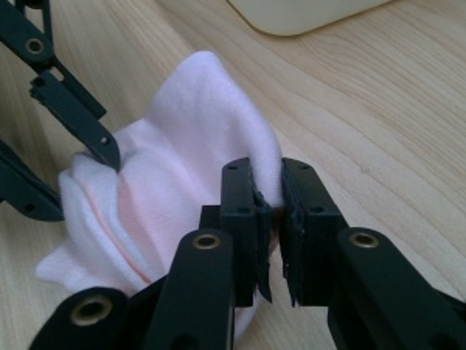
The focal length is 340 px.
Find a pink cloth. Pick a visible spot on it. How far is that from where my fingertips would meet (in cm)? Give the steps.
Where the fingertips would meet: at (263, 182), depth ≈ 11.2 cm
Pink cloth: at (134, 207), depth ≈ 9.1 cm
Forward = object depth − fingertip depth = 9.1 − 11.2 = -2.1 cm
Right of the fingertips ≈ -3.7 cm
Down from the fingertips ≈ 0.6 cm
Straight-line distance = √(forward² + right² + down²) = √((-2.1)² + (-3.7)² + 0.6²) = 4.3 cm
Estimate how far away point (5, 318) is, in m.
0.117
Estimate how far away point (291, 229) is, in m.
0.079
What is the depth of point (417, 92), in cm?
17.6
